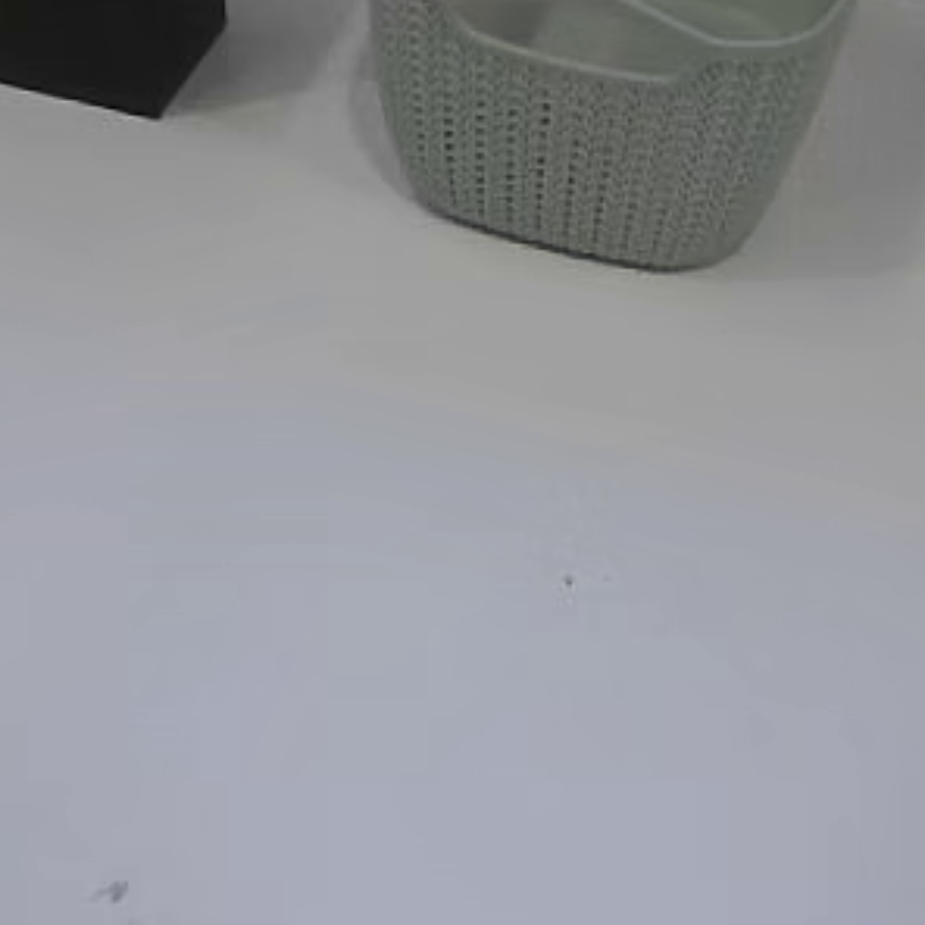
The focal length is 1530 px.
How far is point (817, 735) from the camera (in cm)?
40.6
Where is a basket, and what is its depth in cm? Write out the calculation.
Pixel: (595, 120)
Endpoints: (392, 126), (804, 126)
Span in the image = 804 − 392 = 412 px
Real span ≈ 13.4 cm
Depth = focal length × real span ÷ span in the image = 1530 × 13.4 ÷ 412 = 49.8 cm
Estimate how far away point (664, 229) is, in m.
0.50
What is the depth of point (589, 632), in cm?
42.1
